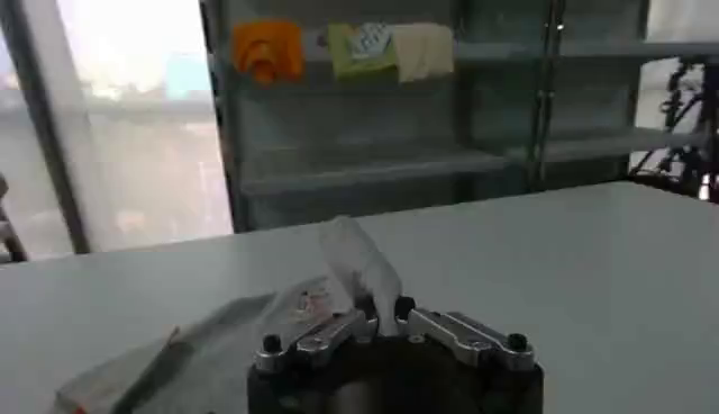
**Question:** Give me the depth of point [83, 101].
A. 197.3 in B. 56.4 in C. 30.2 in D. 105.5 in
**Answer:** B

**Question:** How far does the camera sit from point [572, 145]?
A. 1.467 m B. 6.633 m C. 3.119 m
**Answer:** A

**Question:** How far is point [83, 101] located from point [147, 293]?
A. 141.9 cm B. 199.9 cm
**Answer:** A

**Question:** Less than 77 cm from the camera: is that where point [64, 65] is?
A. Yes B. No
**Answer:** B

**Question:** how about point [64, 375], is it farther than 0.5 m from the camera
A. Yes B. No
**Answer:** B

